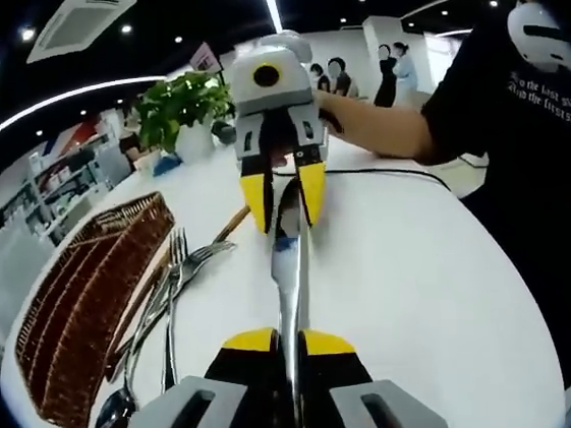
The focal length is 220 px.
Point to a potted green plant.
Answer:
(181, 110)

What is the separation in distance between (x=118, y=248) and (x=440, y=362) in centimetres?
29.5

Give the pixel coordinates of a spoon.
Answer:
[115, 409]

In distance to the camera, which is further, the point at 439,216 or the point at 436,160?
the point at 436,160

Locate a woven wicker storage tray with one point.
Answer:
(84, 307)

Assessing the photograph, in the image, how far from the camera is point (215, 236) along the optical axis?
0.781 ft

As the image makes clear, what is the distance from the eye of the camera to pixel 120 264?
0.180 metres

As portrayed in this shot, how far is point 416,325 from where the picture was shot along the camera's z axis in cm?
10.1

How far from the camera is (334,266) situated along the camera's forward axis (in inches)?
6.36

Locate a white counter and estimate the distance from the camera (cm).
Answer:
[431, 287], 12.0 cm

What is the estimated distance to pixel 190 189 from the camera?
40.7cm

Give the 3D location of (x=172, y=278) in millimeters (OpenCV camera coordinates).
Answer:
(-111, 61, 182)

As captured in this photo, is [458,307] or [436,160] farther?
[436,160]

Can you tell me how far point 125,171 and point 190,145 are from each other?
1194mm

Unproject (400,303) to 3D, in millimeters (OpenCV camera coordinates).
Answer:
(76, 59, 119)

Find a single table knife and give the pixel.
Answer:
[290,267]

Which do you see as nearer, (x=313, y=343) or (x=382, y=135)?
(x=313, y=343)

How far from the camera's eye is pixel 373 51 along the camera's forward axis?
3.112 m

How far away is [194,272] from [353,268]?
0.146 metres

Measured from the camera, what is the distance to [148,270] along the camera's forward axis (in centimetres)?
21.4

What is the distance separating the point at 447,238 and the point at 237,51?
17.171 ft

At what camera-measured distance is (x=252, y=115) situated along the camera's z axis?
0.672 feet
